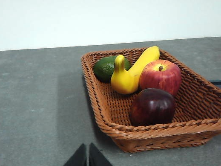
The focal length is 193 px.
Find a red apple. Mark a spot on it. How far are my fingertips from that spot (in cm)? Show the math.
Where the fingertips would meet: at (89, 149), depth ≈ 12.3 cm
Red apple: at (161, 76), depth ≈ 32.0 cm
Forward = object depth - fingertip depth = 32.0 - 12.3 = 19.7 cm
Right of the fingertips ≈ 12.0 cm
Down from the fingertips ≈ -7.3 cm
Distance = √(forward² + right² + down²) = √(19.7² + 12.0² + (-7.3)²) = 24.2 cm
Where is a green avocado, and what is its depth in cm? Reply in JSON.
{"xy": [106, 68], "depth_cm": 41.3}
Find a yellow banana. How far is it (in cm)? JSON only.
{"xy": [133, 70], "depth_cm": 37.5}
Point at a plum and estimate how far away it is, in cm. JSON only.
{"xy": [153, 107], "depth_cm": 26.5}
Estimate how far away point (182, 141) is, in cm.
26.4
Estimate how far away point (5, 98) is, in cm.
41.4
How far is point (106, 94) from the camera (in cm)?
39.7
